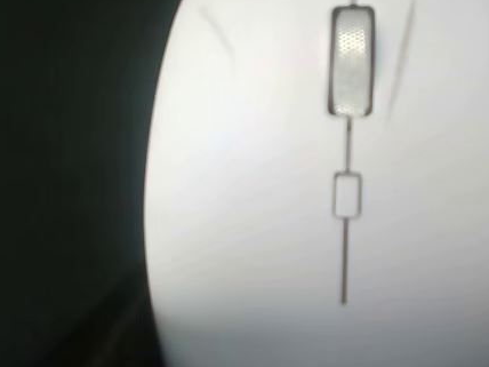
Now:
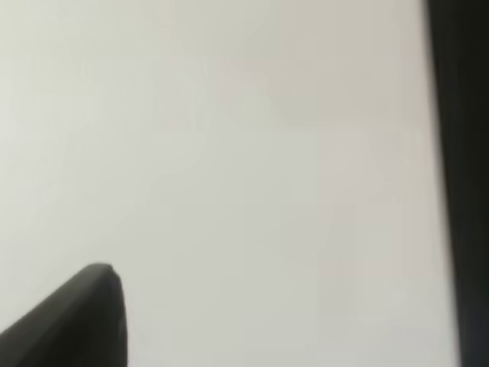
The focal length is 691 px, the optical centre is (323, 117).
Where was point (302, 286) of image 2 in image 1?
out of view
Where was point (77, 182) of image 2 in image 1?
out of view
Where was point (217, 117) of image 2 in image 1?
out of view
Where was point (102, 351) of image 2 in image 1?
on the gripper
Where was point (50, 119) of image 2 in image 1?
out of view
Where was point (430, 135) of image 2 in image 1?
out of view
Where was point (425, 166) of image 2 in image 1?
out of view
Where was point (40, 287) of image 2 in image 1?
out of view
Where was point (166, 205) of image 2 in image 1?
out of view
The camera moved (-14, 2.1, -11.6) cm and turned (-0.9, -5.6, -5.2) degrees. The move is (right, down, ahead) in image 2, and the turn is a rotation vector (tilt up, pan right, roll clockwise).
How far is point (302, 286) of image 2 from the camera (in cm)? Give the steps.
Same point in image 1: out of view, so can't triangulate
Depth: about 27.8 cm
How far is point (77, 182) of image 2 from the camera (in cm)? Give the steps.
Same point in image 1: out of view, so can't triangulate
Depth: about 26.5 cm
